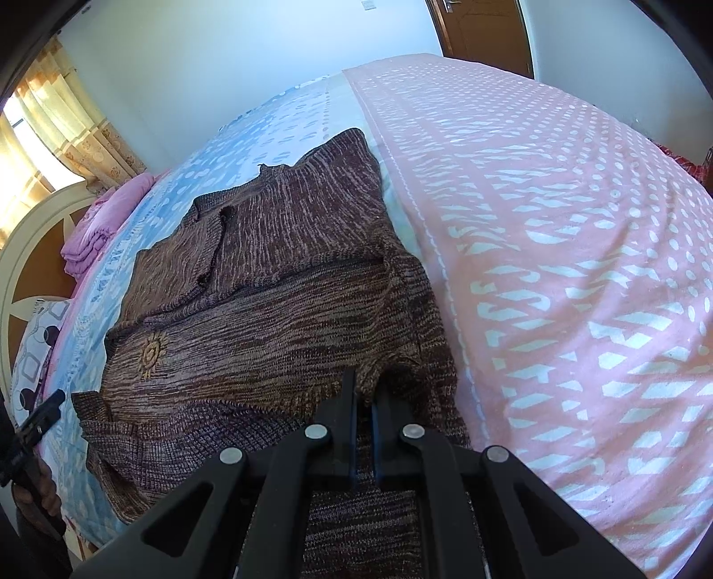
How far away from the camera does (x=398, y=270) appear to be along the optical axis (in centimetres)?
13.9

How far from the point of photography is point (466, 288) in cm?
13.4

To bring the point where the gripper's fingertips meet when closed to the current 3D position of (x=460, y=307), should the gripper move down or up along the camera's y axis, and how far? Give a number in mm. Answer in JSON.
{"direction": "up", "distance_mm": 36}

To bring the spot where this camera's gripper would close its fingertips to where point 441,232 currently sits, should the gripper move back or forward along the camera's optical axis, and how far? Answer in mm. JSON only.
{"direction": "forward", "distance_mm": 33}

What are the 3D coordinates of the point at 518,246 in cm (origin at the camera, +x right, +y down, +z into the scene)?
(9.2, -3.5, 13.7)

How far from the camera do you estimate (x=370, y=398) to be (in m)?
0.097

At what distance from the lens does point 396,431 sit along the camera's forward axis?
0.078 metres

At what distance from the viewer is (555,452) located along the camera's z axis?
0.264ft

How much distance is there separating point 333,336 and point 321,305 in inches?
0.86

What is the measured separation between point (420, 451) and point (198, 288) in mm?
225

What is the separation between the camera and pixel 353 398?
9.7cm

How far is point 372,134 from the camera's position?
0.298 meters

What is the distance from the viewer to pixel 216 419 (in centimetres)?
14.3

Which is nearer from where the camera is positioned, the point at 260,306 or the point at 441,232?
the point at 441,232

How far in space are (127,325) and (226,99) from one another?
228.2 centimetres

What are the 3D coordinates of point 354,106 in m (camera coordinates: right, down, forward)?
(-0.008, -0.372, 0.409)

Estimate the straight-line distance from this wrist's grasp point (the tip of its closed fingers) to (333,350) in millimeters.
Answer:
22

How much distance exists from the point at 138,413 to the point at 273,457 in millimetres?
210

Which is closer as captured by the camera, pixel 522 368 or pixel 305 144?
pixel 522 368

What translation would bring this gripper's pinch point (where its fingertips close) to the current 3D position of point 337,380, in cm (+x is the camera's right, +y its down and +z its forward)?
(-1.2, 0.0, 0.1)

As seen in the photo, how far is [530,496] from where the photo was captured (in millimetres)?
47

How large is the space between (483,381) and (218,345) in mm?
169

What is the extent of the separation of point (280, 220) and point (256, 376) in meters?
0.140

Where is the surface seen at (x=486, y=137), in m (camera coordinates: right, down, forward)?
(0.127, -0.168, 0.213)

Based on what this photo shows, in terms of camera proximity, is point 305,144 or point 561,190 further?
point 305,144

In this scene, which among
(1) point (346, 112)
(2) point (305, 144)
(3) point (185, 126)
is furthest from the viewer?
(3) point (185, 126)

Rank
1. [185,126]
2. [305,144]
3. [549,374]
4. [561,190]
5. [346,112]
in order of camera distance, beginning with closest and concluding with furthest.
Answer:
[549,374] < [561,190] < [305,144] < [346,112] < [185,126]
